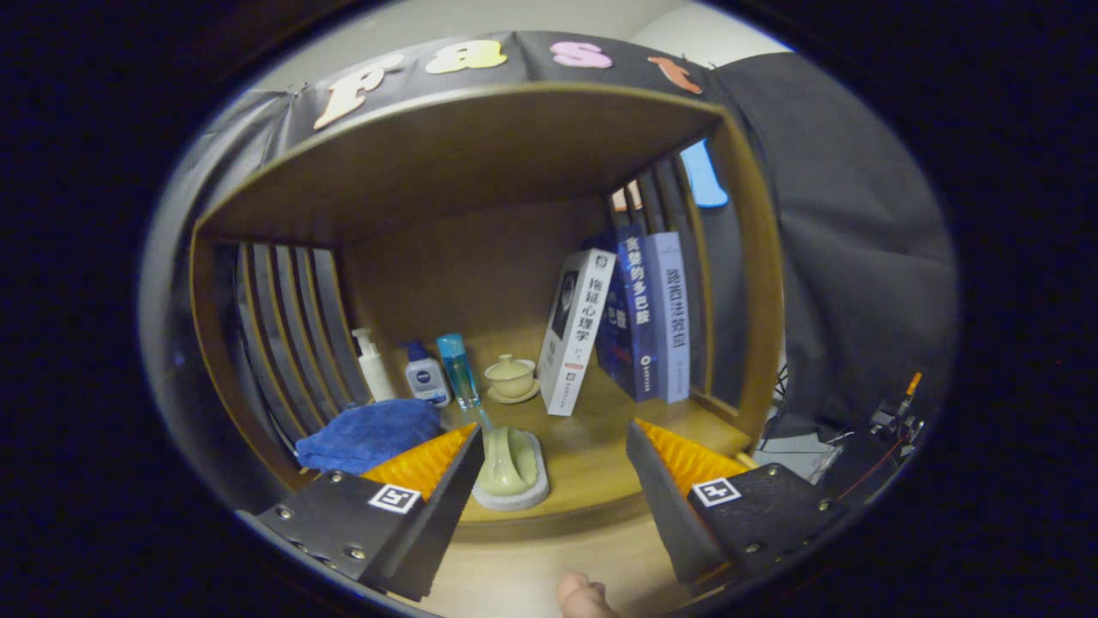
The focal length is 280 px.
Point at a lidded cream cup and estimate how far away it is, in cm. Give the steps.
Location: (511, 378)
Edge pixels: (485, 382), (534, 375)
Size in pixels = √((534 − 485)² + (382 − 375)²) = 49 px
Real size ≈ 7.8 cm
Depth = focal length × real size / size in pixels = 280 × 7.8 / 49 = 44.6 cm
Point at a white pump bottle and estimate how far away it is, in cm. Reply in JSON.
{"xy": [374, 365], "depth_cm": 40.7}
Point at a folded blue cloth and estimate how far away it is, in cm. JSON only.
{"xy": [369, 433], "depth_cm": 25.8}
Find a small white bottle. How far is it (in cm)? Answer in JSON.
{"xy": [426, 375], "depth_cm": 43.0}
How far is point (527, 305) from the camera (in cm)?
51.9
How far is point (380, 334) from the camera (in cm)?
47.5
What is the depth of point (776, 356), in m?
0.20
